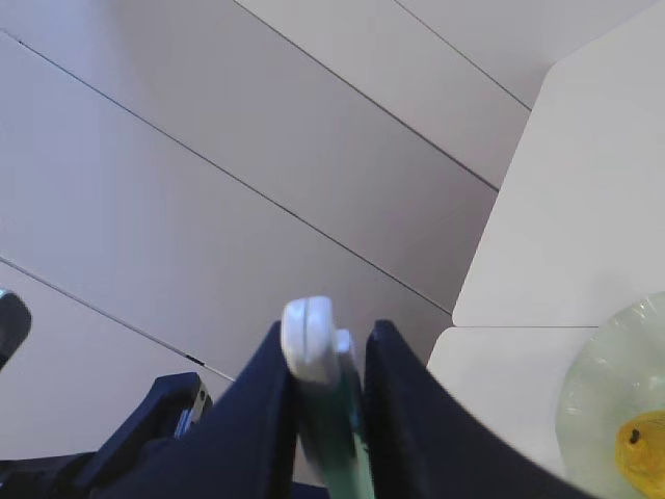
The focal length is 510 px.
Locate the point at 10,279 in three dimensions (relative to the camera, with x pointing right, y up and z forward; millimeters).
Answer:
(-653, -99, 1038)

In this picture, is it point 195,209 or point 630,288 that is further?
point 195,209

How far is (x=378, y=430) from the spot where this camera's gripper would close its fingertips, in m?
0.028

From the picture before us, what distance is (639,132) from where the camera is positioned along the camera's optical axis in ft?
2.356

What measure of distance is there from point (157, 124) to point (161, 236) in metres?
0.252

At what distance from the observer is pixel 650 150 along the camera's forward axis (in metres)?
0.680

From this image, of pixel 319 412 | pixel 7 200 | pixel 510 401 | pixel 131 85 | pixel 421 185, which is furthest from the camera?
pixel 421 185

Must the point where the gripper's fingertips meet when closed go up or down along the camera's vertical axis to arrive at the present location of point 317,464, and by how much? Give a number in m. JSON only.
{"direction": "down", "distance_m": 0.026}

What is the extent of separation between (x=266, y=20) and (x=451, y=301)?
2.883 feet

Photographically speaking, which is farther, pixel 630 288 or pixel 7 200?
pixel 7 200

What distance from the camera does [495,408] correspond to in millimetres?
660

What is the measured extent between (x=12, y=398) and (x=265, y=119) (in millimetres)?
794

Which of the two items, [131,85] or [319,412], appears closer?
[319,412]

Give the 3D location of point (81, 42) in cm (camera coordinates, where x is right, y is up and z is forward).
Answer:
(-54.2, 40.2, 110.1)

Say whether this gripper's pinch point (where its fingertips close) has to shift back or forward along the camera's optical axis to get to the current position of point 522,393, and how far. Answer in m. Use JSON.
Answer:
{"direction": "forward", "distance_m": 0.512}

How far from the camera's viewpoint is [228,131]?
119.7 cm

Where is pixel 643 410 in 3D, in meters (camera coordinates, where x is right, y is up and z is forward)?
(0.290, -0.169, 0.483)

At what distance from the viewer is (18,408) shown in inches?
40.40

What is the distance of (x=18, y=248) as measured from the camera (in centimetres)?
104.0

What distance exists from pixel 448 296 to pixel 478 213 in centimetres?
25.3

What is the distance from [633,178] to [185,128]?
89.5cm

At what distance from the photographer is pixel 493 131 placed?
133.7cm

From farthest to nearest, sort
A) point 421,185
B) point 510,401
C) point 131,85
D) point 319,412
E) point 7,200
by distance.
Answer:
point 421,185, point 131,85, point 7,200, point 510,401, point 319,412

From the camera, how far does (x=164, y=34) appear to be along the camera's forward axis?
116.0cm

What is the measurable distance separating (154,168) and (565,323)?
882 millimetres

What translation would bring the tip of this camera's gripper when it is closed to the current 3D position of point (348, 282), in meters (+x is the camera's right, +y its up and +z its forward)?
(0.036, -0.106, 1.159)

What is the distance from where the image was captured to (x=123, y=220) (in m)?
1.105
